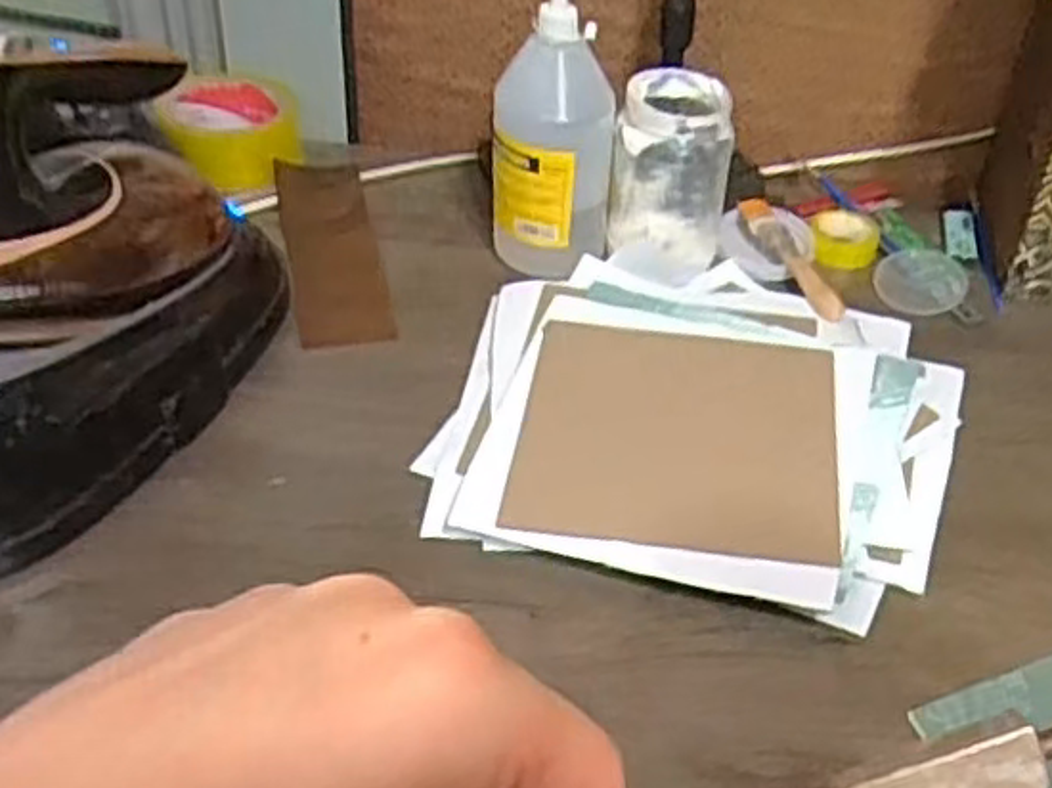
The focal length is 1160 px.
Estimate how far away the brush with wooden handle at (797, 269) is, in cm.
80.7
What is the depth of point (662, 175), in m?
0.733
